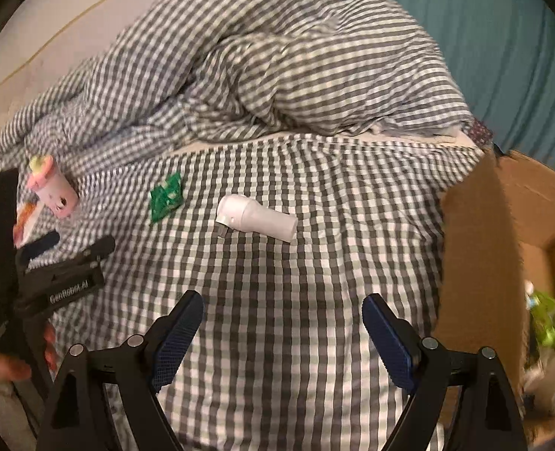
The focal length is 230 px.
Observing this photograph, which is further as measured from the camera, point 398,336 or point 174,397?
point 174,397

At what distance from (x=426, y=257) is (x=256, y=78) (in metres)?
0.35

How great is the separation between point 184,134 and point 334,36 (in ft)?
1.11

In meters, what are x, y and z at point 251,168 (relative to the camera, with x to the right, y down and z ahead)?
(-0.043, -0.093, 0.370)

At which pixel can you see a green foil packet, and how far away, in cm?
[166,199], 32.6 cm

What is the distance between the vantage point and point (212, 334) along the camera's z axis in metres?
0.23

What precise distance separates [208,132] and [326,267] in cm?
33.0

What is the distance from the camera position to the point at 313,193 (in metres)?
0.33

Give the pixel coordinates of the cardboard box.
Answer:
(509, 242)

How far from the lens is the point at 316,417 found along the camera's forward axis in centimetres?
16.8

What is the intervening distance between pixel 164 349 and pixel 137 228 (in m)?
0.32

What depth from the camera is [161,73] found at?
0.30 meters

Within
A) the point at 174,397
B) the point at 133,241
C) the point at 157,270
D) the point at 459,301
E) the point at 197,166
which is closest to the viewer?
the point at 459,301

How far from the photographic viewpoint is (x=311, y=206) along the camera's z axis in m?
0.31

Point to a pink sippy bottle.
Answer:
[53, 188]

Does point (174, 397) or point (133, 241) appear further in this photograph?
point (133, 241)

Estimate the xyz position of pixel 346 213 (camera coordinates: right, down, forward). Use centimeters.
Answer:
(8.9, -1.6, 29.3)

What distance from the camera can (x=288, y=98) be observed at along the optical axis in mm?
311

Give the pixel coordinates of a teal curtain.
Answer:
(509,54)

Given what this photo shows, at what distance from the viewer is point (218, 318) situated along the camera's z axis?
239mm

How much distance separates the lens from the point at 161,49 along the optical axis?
259 mm
